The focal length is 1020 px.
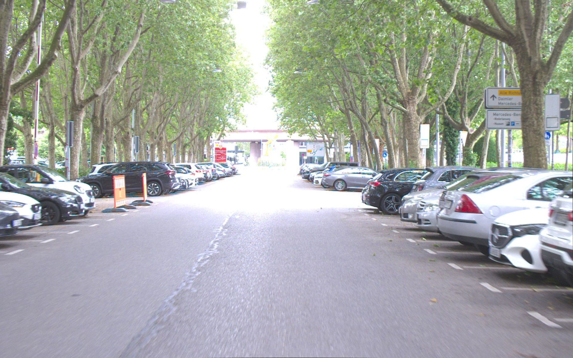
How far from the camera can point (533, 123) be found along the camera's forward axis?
3070cm

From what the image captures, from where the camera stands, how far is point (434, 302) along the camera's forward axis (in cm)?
1113

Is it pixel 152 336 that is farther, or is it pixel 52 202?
pixel 52 202

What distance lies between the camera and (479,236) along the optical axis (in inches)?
609

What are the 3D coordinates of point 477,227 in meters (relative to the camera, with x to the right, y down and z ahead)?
(2.92, 0.78, 15.48)

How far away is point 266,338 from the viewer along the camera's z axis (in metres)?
8.65

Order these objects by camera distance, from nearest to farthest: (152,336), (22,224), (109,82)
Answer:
(152,336) → (22,224) → (109,82)

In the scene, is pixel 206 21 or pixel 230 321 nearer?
pixel 230 321

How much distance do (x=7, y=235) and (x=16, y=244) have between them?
71.1 inches

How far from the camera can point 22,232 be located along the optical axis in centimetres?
1861

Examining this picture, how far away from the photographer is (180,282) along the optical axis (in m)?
12.7

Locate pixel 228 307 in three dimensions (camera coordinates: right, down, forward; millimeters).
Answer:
(-578, 1341, 10471)

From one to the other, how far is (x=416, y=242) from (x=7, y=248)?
7.76 m

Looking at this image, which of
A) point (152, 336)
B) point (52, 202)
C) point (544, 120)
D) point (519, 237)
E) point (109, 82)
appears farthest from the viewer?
point (109, 82)

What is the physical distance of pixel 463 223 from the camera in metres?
15.6

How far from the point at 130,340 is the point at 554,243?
5297 millimetres

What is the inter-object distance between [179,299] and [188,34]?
4540 cm

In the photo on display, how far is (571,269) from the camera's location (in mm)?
10957

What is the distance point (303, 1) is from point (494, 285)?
50.6 meters

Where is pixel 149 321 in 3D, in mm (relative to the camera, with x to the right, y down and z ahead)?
(-1265, 1357, 9561)

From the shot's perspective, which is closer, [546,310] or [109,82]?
[546,310]

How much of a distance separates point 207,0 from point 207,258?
39009 millimetres

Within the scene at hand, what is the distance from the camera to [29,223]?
1877 centimetres
